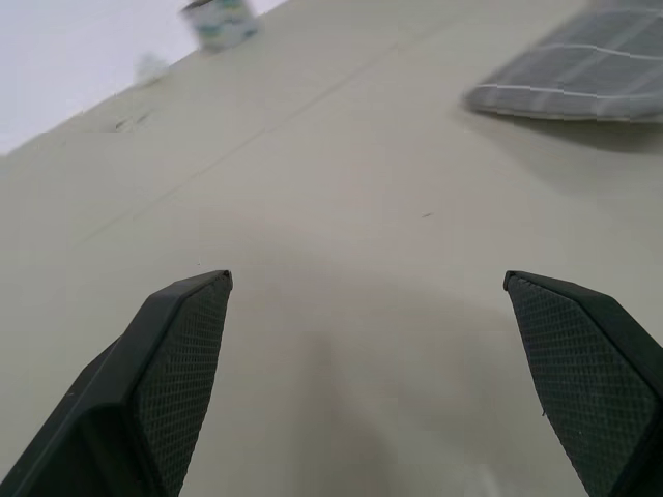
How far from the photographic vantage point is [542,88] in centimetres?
21.9

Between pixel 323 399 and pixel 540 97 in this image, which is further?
pixel 540 97

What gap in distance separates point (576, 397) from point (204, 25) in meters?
0.61

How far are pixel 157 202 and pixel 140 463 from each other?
0.25 m

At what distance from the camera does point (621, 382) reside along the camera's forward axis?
0.06 meters

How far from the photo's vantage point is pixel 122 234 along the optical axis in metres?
0.27

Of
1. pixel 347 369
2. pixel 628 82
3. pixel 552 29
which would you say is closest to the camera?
pixel 347 369

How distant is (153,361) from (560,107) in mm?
222

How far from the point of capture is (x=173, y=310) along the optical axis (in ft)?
0.23

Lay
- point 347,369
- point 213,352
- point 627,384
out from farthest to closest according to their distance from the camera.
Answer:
point 347,369
point 213,352
point 627,384

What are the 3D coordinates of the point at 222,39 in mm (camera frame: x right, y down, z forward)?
(-146, -283, 556)

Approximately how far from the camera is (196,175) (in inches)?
11.72

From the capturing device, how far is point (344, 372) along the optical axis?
0.11 m

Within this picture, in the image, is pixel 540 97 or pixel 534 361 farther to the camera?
pixel 540 97

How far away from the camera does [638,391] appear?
59 mm

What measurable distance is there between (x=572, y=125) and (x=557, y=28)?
0.323ft

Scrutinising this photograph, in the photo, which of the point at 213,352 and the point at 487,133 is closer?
the point at 213,352

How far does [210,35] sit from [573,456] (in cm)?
61.6

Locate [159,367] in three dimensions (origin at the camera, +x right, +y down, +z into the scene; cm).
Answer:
(-2.6, 1.8, 6.3)

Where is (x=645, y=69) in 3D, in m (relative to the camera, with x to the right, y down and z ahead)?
(0.154, -0.087, 0.199)

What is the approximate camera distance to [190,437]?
74 millimetres

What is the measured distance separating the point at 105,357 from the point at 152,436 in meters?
0.01

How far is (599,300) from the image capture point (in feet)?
0.24
